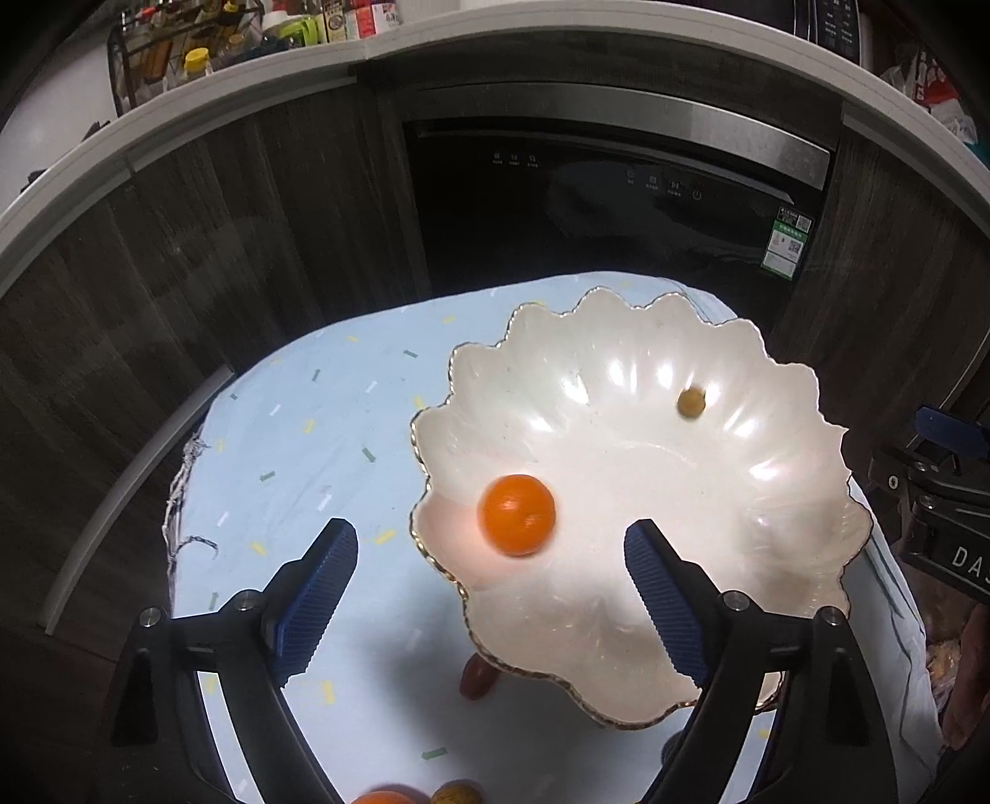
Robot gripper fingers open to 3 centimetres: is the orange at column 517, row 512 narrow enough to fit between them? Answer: No.
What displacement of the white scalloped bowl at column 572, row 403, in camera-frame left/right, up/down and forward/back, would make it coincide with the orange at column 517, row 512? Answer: Left: 4.8 centimetres, down: 6.0 centimetres, back: 8.4 centimetres.
